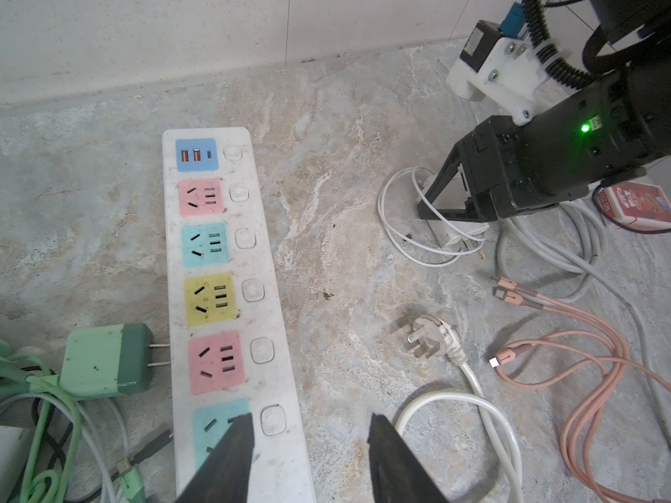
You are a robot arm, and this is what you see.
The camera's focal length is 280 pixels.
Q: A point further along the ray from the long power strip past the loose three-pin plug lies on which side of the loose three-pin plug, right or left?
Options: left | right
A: right
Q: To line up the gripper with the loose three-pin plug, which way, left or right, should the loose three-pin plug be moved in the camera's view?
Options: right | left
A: left
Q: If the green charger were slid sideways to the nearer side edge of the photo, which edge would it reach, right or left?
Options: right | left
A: left
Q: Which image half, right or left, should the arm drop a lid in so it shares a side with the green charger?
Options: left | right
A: left
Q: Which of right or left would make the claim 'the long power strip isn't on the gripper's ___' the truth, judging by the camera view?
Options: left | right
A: right
